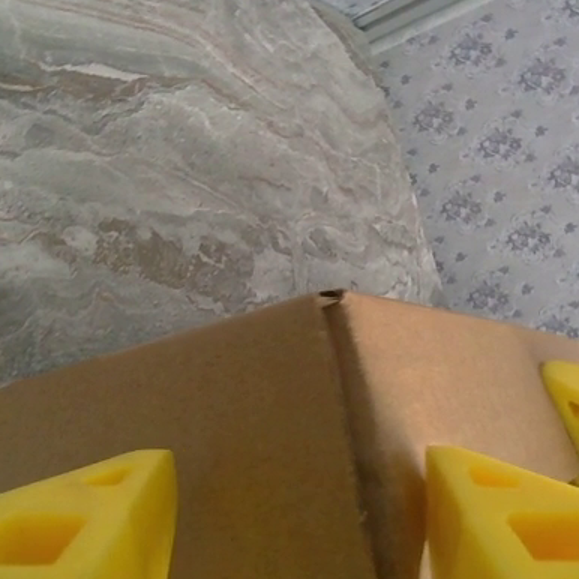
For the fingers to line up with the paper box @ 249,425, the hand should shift 0.7 cm left.
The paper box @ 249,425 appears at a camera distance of 9.5 cm.
